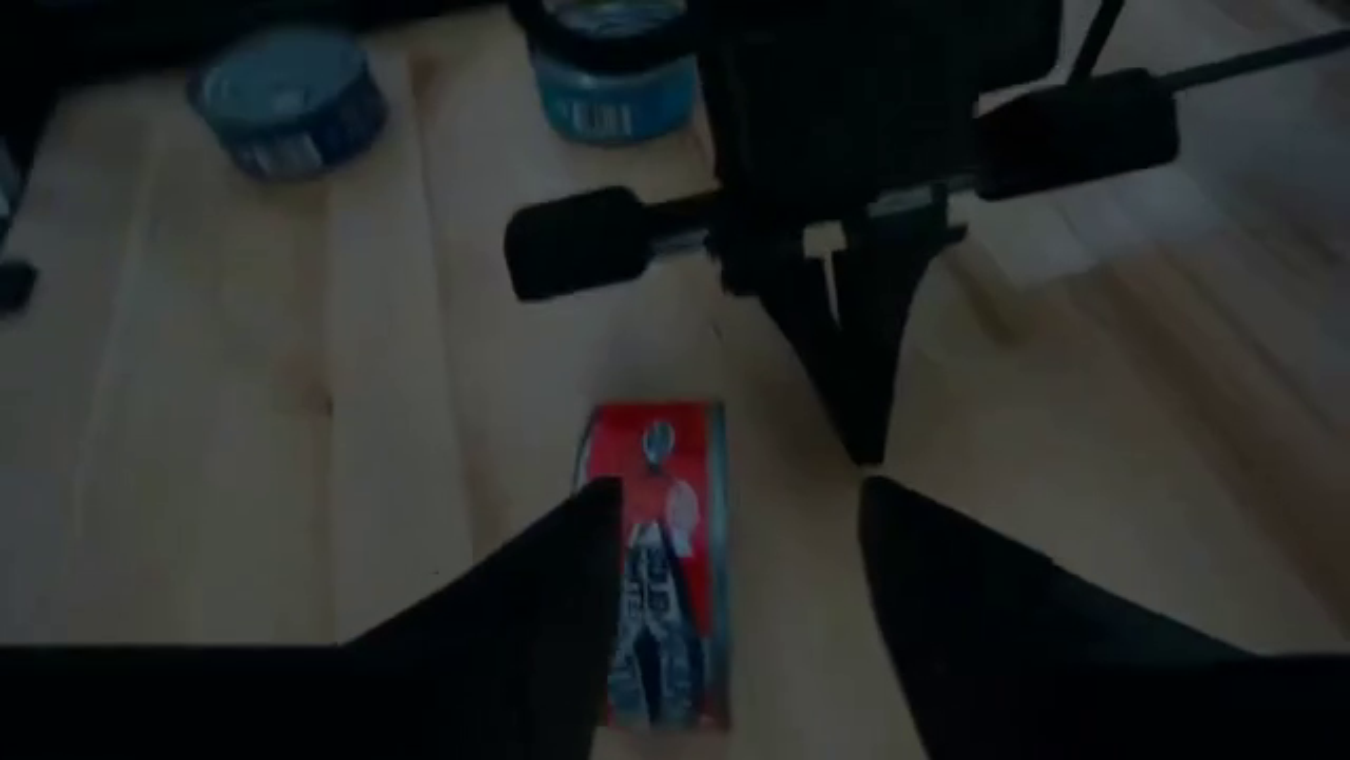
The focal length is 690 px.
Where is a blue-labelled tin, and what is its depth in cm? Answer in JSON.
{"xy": [287, 102], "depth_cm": 32.5}
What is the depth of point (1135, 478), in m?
0.24
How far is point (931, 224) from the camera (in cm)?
19.3
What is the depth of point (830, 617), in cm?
21.4
